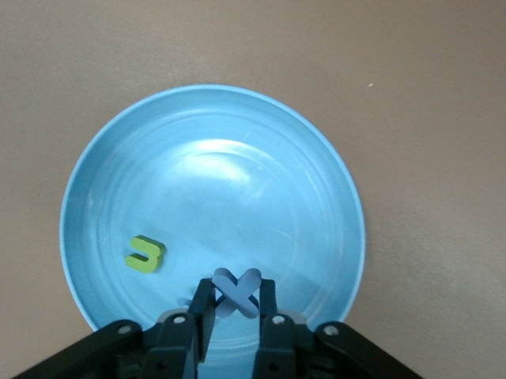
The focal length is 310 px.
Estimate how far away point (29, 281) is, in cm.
23.2
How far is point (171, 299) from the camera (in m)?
0.221
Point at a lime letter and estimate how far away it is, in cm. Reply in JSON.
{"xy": [157, 256], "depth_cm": 21.2}
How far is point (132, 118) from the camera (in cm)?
19.6
